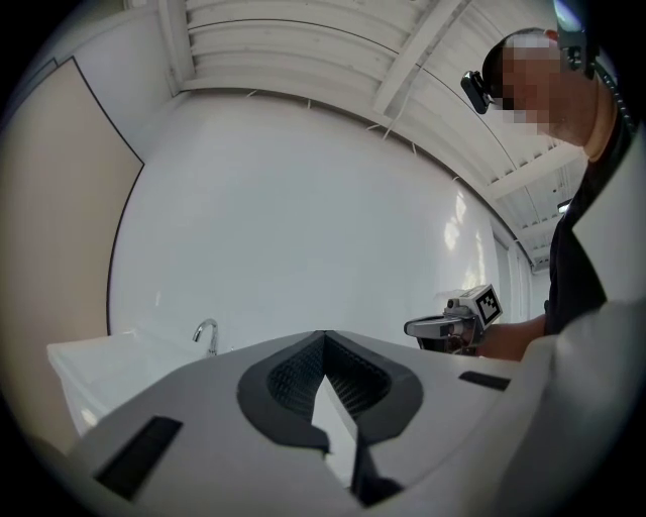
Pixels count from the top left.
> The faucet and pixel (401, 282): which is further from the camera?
Pixel (401, 282)
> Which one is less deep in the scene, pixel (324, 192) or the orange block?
Orange block not found
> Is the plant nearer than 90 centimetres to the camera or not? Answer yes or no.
Not found
